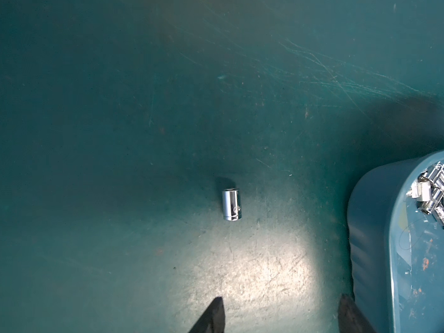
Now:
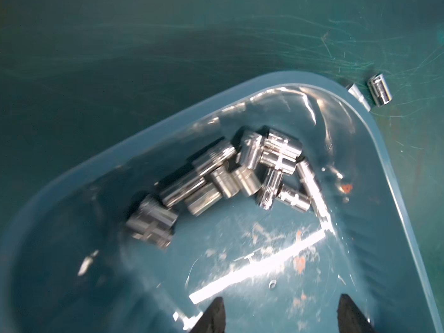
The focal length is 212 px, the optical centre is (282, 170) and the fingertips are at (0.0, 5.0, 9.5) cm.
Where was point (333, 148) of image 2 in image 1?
out of view
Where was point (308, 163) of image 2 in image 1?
out of view
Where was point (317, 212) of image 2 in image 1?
out of view
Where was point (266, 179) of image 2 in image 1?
[433, 194]
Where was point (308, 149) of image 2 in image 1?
out of view
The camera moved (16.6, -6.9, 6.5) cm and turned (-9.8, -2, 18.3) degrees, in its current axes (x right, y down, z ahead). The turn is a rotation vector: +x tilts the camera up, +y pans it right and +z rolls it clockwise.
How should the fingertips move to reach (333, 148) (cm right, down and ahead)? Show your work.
Match in image 1: out of view, so can't triangulate
Depth ~ 13.6 cm
Right of the camera = (x - centre x) * depth / focal length = (333 - 282) * 13.6 / 212 = 3.3 cm
Down from the camera = (y - centre y) * depth / focal length = (148 - 170) * 13.6 / 212 = -1.4 cm
From the fingertips = (right, down, depth) - fingertips = (3.3, -1.4, 13.6) - (0.0, 5.0, 9.5) = (3.3, -6.4, 4.1) cm
Between the fingers? no
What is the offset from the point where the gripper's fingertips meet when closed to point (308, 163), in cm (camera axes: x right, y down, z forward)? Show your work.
Match in image 1: out of view, so can't triangulate
Depth ~ 15.2 cm
Right of the camera = (x - centre x) * depth / focal length = (308 - 282) * 15.2 / 212 = 1.9 cm
Down from the camera = (y - centre y) * depth / focal length = (163 - 170) * 15.2 / 212 = -0.5 cm
From the fingertips = (right, down, depth) - fingertips = (1.9, -0.5, 15.2) - (0.0, 5.0, 9.5) = (1.9, -5.5, 5.7) cm
Between the fingers? no
